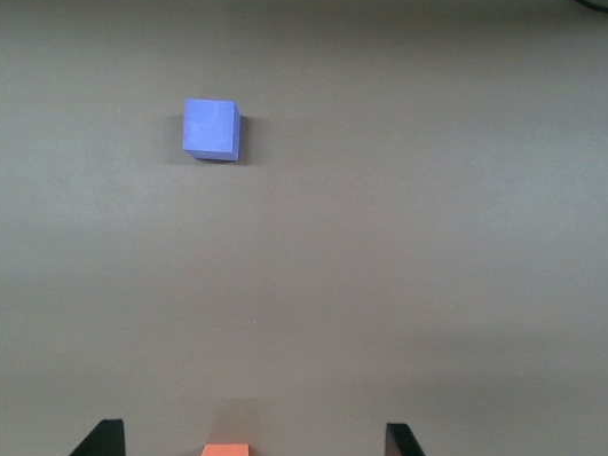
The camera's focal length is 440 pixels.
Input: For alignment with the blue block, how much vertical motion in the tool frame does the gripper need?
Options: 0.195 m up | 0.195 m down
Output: 0.195 m up
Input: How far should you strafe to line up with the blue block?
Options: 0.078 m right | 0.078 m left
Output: 0.078 m left
